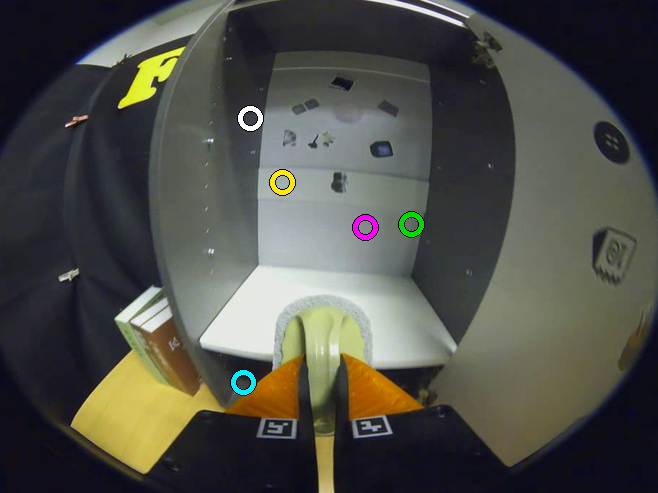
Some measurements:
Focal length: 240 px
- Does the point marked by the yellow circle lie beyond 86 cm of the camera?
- nope
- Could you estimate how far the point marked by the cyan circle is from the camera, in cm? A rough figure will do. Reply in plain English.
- The z-distance from the camera to the point marked by the cyan circle is 34 cm.
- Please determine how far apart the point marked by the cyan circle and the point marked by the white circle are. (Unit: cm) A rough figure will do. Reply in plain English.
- Measured point to point, the point marked by the cyan circle and the point marked by the white circle are 55 cm apart.
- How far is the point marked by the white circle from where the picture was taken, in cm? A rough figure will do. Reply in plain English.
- From the viewpoint of this photo, the point marked by the white circle is 35 cm away.
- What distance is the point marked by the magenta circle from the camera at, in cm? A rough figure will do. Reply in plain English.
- The point marked by the magenta circle has a depth from the camera of 50 cm.
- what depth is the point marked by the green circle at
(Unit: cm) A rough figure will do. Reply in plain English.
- Looking through the camera, the point marked by the green circle is about 49 cm away.
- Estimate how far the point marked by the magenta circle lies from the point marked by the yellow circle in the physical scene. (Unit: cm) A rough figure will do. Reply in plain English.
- From the point marked by the yellow circle to the point marked by the magenta circle it is 20 cm.
